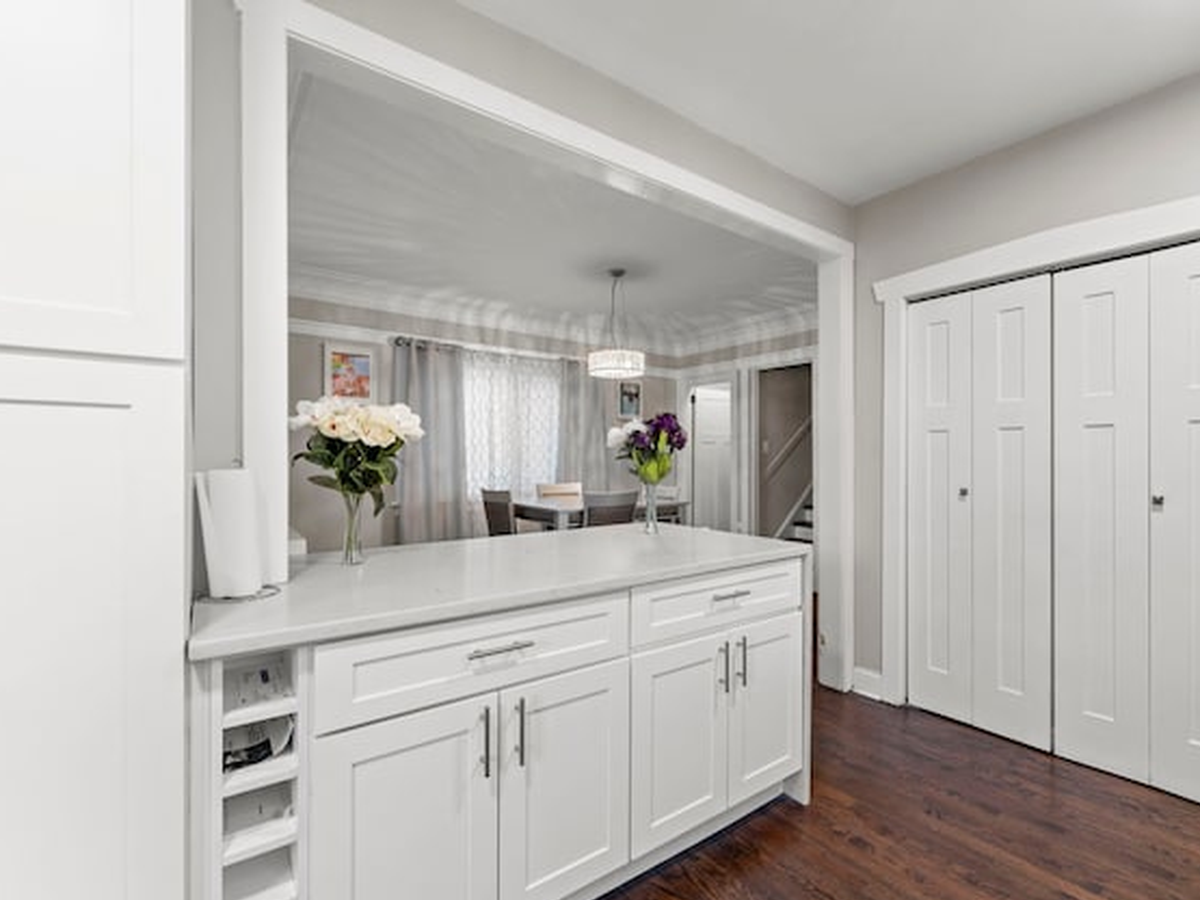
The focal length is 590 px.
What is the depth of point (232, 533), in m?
1.22
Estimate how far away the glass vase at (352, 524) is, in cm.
161.5
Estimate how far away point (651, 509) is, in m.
2.33
